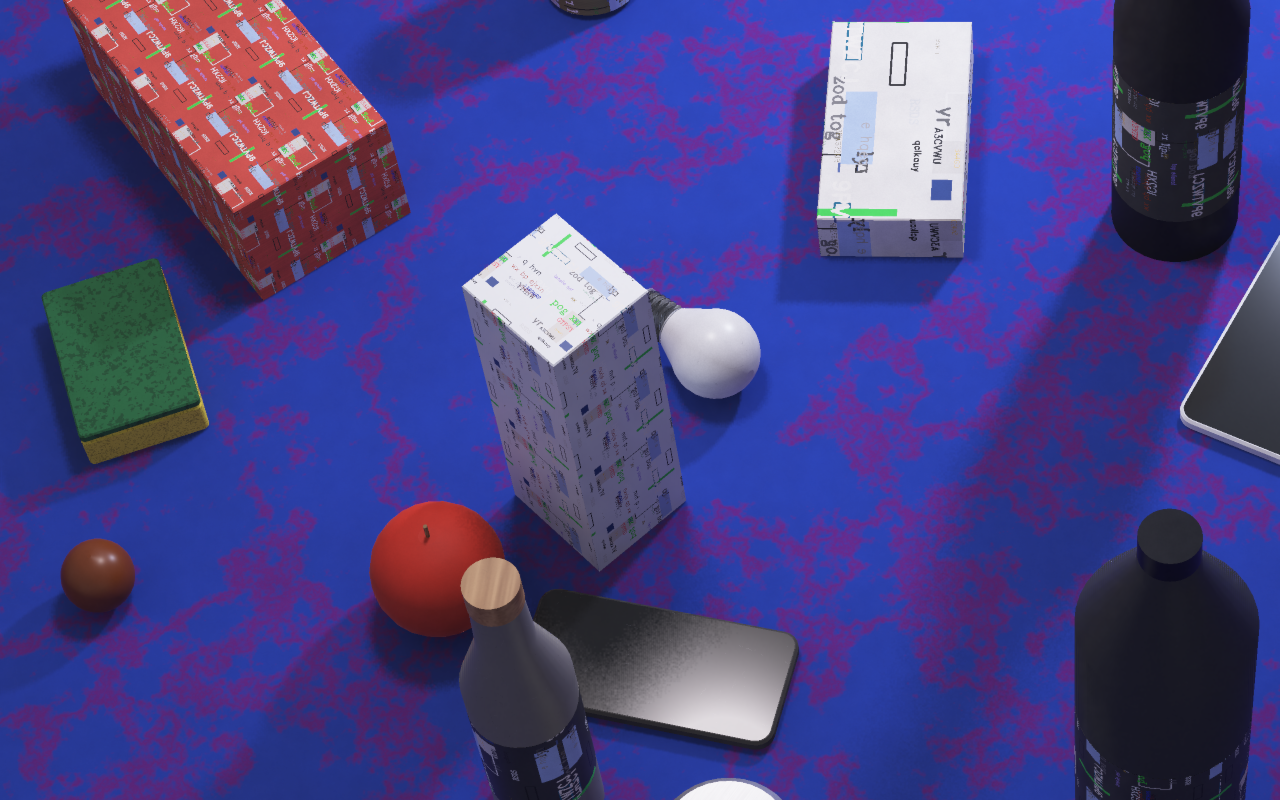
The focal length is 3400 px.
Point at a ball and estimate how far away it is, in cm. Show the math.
Location: (97, 575)
Edges: (61, 576), (134, 576)
Span in the image = 134 - 61 = 73 px
Actual span ≈ 4.1 cm
Depth = focal length · actual span / span in the image = 3400 · 4.1 / 73 = 191.0 cm
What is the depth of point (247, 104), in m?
2.062
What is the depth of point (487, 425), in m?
2.021
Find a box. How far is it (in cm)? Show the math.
Location: (896, 140)
Edges: (823, 135), (968, 142)
Span in the image = √((968 - 823)² + (142 - 135)²) = 145 px
Actual span ≈ 8.8 cm
Depth = focal length · actual span / span in the image = 3400 · 8.8 / 145 = 206.3 cm
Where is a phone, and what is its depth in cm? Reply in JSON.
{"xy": [673, 667], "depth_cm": 190.5}
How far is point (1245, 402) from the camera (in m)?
1.962
